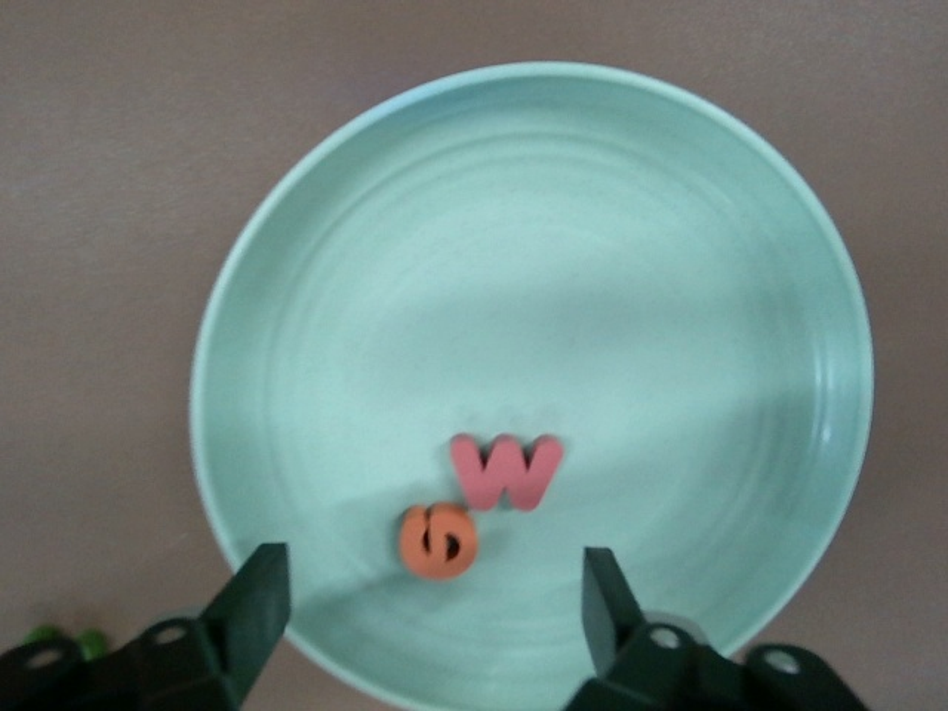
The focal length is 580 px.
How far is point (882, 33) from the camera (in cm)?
17.5
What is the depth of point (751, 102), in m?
0.177
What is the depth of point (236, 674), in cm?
11.9
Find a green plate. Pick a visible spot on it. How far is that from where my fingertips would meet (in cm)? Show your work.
Where the fingertips would meet: pixel (439, 566), depth ~ 16.4 cm
Green plate: pixel (637, 222), depth ~ 17.5 cm
Ahead = object depth - fingertip depth = 17.5 - 16.4 = 1.1 cm
Right of the fingertips ~ 6.0 cm
Down from the fingertips ~ -10.1 cm
Straight-line distance = sqrt(ahead**2 + right**2 + down**2) = sqrt(1.1**2 + 6.0**2 + (-10.1)**2) = 11.8 cm
